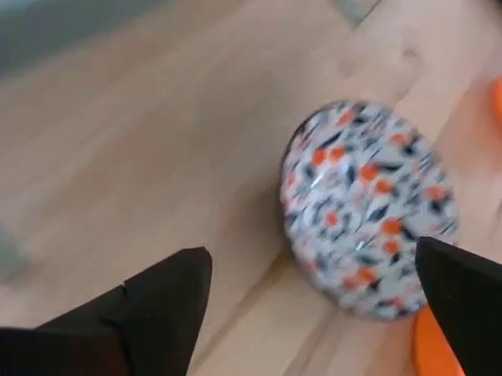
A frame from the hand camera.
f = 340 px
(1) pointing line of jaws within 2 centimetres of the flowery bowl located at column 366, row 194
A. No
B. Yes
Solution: A
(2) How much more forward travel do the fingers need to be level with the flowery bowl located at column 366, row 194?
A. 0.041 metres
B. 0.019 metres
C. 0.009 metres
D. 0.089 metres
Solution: D
